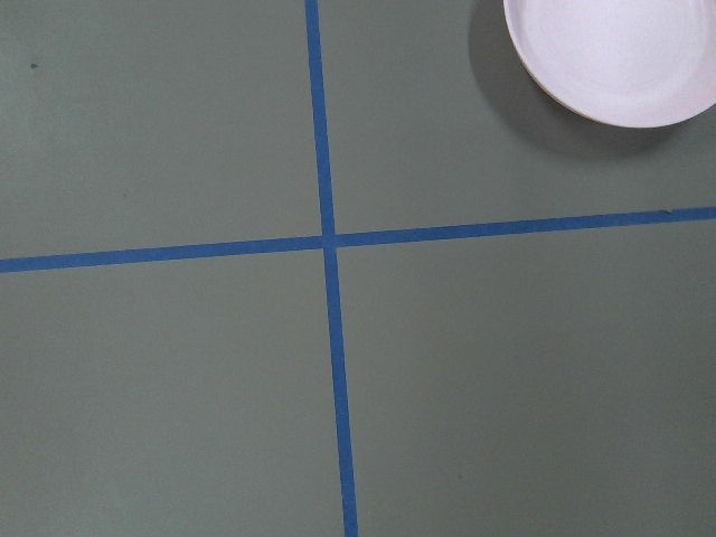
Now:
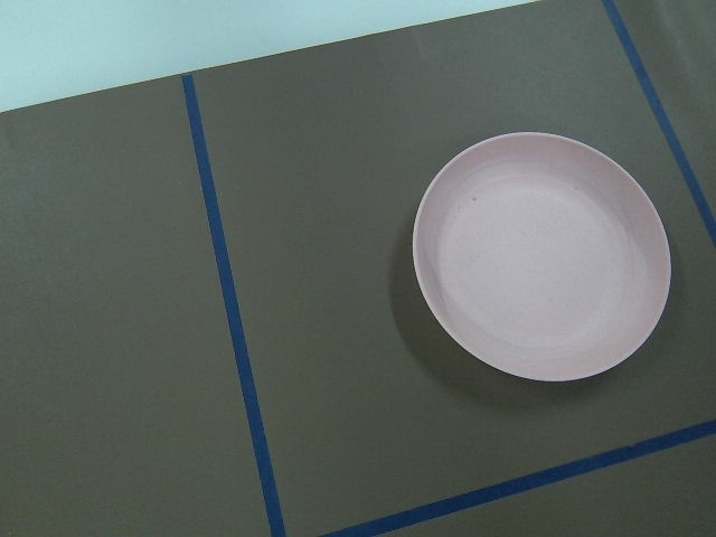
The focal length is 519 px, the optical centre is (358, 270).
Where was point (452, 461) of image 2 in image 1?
[499, 192]
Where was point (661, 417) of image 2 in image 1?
[704, 192]
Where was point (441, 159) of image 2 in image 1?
out of view
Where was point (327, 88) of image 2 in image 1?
out of view
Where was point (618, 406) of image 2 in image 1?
[665, 174]
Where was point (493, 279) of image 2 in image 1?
[576, 31]
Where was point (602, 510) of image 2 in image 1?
[627, 260]
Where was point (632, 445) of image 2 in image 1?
[670, 211]
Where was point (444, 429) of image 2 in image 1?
[497, 162]
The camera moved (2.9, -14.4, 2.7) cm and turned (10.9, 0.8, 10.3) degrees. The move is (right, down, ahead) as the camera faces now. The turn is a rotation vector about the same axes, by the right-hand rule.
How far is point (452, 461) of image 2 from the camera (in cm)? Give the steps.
Match in image 1: (499, 192)
Lens distortion: small
With the camera's turn undone = (499, 192) rotated by (-10.9, -0.8, -10.3) degrees = (482, 268)
Shift in y = 268 - 461 = -193 px
Pixels from centre = 268 - 270 = -2 px
Depth = (focal length * move down - pixels from centre * move ahead) / shift = (519 * (-14.4) - (-2) * 2.7) / (-193) = (-7473.6 - (-5.4)) / (-193) = -7468.2 / (-193) = 38.7 cm
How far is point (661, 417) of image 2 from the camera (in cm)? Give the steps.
Match in image 1: (704, 192)
Lens distortion: small
With the camera's turn undone = (704, 192) rotated by (-10.9, -0.8, -10.3) degrees = (676, 233)
Shift in y = 233 - 417 = -184 px
Pixels from centre = 233 - 270 = -37 px
Depth = (focal length * move down - pixels from centre * move ahead) / shift = (519 * (-14.4) - (-37) * 2.7) / (-184) = (-7473.6 - (-99.9)) / (-184) = -7373.7 / (-184) = 40.1 cm
